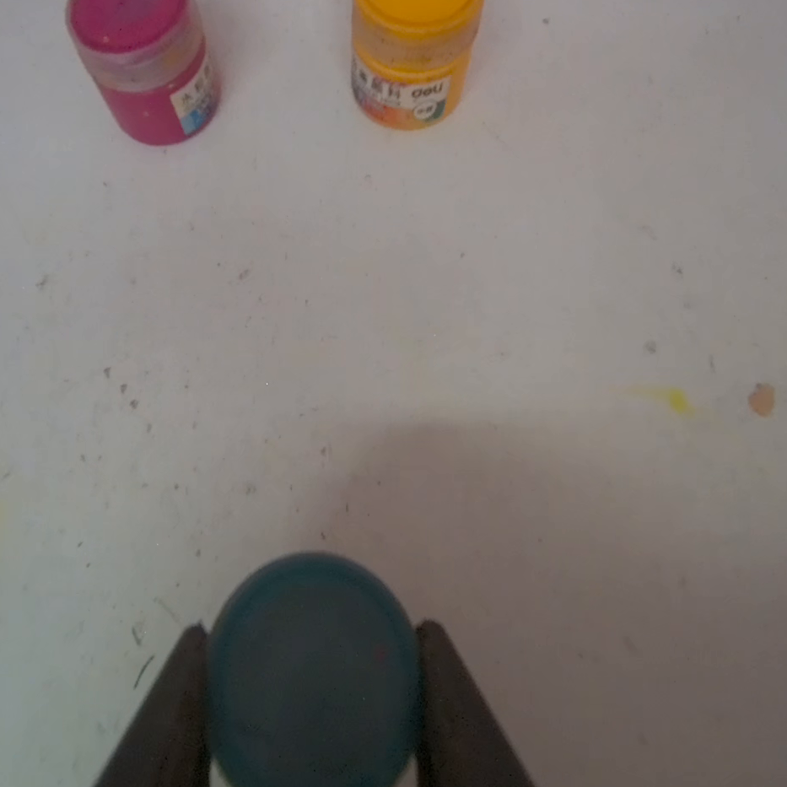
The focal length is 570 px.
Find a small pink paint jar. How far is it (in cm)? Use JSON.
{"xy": [129, 11], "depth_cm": 14.1}
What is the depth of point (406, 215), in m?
0.156
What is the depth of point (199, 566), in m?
0.130
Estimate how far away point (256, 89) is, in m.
0.173
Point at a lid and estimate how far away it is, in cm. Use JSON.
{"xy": [315, 651], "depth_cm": 8.1}
